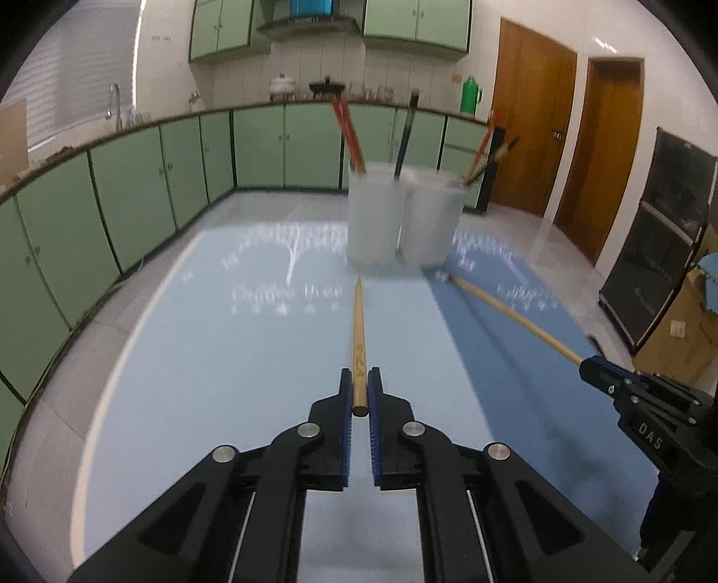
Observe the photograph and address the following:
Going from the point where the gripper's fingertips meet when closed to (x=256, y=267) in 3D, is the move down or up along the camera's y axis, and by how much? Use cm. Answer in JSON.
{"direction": "up", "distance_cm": 8.5}

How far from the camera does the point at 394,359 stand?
25.4cm

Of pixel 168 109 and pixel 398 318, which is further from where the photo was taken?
pixel 168 109

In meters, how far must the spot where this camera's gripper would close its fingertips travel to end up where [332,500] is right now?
0.103

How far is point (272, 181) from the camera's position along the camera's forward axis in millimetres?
2076

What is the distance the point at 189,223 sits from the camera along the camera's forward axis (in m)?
1.633

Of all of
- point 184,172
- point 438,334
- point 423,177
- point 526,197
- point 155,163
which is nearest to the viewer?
point 438,334

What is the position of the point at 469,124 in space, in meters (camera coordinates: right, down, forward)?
(0.813, -1.325, 1.586)

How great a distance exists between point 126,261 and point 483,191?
2496mm

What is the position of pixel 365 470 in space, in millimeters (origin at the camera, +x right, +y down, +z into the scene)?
(5, 119, 173)

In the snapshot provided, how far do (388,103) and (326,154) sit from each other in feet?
2.056

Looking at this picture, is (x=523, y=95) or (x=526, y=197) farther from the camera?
(x=526, y=197)

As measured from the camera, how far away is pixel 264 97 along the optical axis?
1984mm

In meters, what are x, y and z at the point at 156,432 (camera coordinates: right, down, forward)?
(-0.170, 0.107, 0.165)

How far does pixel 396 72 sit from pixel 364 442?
2.699m

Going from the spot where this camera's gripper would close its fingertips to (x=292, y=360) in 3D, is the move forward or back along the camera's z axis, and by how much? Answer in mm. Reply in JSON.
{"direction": "forward", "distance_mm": 113}

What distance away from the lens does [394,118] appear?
1652mm

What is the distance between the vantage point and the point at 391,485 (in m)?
0.066

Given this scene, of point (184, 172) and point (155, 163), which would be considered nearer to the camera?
point (155, 163)

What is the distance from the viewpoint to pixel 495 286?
362 mm

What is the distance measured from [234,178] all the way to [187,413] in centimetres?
240.4

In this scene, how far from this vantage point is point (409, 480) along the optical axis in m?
0.065

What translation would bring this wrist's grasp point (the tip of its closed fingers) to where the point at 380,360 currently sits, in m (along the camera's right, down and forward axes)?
(0.020, 0.017, 0.122)

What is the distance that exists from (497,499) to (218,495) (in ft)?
0.221

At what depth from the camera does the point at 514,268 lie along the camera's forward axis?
1.339ft

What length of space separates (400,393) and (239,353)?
0.153m

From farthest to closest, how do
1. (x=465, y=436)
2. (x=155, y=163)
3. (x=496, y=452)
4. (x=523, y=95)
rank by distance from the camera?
(x=523, y=95)
(x=155, y=163)
(x=465, y=436)
(x=496, y=452)
